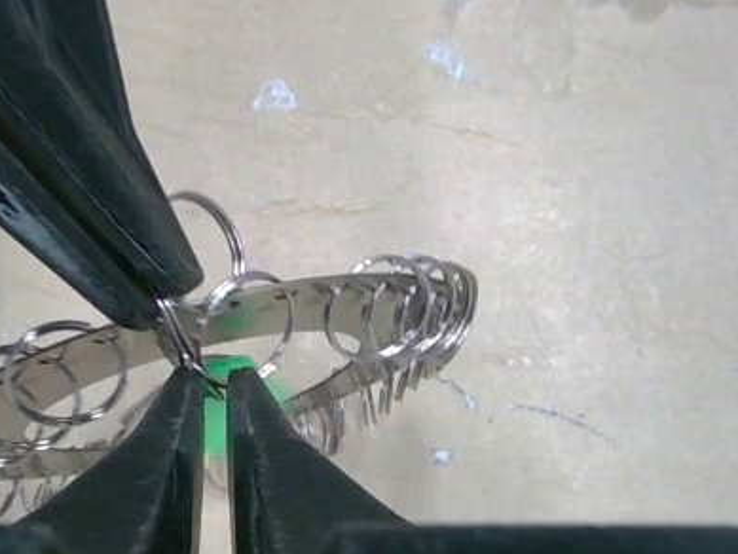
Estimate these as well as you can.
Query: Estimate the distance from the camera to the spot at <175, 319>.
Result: 0.126 metres
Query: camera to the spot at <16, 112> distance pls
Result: 0.097 metres
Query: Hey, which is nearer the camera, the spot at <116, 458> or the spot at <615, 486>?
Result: The spot at <116, 458>
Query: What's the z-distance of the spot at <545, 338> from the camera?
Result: 0.300 metres
